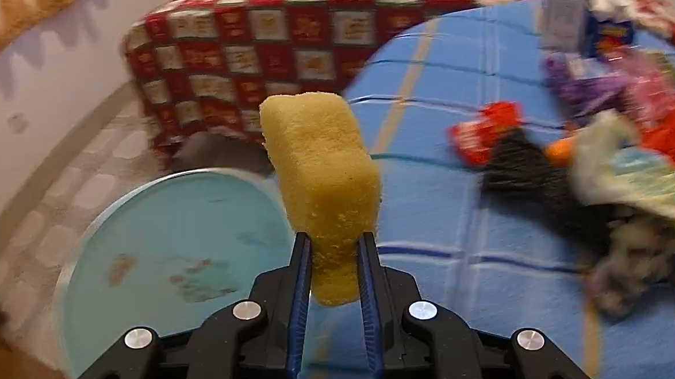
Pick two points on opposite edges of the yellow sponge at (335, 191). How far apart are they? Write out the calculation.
Real size ≈ 3.4 cm
Edge pixels: (286, 207), (379, 177)
Apparent size = √((379 − 286)² + (207 − 177)²) = 98 px
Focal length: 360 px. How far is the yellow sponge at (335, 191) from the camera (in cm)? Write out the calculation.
Distance from the camera = focal length × real size / apparent size = 360 × 3.4 / 98 = 12.5 cm
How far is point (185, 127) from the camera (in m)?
1.096
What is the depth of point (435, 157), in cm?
26.3
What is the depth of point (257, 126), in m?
1.011
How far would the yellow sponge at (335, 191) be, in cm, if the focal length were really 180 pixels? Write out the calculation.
Distance from the camera = focal length × real size / apparent size = 180 × 3.4 / 98 = 6.2 cm
